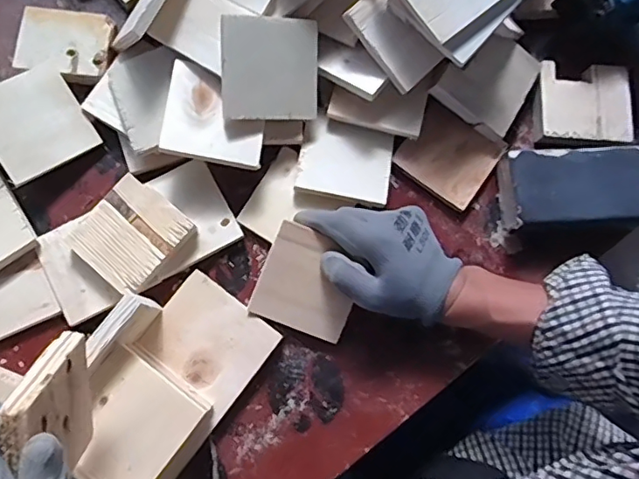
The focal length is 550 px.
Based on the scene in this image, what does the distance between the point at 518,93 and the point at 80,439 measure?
0.50m

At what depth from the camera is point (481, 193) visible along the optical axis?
22.77 inches

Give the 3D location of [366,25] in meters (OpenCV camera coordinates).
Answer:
(0.042, -0.192, 0.499)

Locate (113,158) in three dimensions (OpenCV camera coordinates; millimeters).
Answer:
(-204, -80, 532)

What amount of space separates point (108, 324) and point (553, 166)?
0.42 metres

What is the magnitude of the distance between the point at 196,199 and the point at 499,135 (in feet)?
0.99

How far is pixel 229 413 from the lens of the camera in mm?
497

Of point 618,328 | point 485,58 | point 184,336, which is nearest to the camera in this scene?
point 618,328

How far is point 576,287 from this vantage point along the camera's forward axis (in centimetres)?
43.4

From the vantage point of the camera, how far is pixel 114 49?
536 millimetres

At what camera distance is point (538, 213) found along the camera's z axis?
0.52 m

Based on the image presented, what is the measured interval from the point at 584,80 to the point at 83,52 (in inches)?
19.65

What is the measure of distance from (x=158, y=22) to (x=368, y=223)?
267mm

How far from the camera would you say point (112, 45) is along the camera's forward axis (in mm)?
533

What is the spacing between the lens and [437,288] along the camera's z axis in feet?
1.57

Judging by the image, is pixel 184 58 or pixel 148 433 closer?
pixel 148 433

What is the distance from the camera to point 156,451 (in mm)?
427

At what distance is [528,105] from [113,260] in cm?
44.3

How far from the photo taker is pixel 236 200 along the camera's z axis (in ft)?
1.75

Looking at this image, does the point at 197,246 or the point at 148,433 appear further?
the point at 197,246

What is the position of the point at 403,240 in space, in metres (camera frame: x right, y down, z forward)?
(0.071, 0.001, 0.475)

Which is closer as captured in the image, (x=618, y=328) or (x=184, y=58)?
(x=618, y=328)

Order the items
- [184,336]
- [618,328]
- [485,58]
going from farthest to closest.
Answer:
[485,58] → [184,336] → [618,328]
